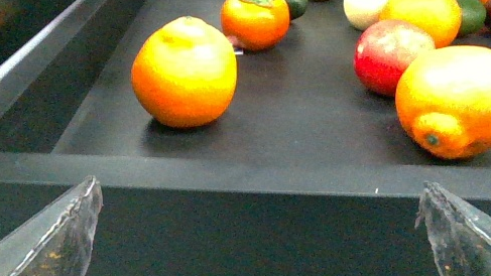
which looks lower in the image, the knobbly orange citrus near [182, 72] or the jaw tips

the jaw tips

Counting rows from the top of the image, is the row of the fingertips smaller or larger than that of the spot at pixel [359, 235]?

smaller

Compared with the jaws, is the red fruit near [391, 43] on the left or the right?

right

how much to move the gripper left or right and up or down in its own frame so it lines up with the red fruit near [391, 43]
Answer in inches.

5.9 inches right and 2.6 inches down

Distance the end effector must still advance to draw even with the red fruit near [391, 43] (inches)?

11.1 inches

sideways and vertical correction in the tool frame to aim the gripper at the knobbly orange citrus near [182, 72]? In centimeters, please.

4.0 centimeters left and 6.2 centimeters down

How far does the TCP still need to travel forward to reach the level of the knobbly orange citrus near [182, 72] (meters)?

0.208 meters

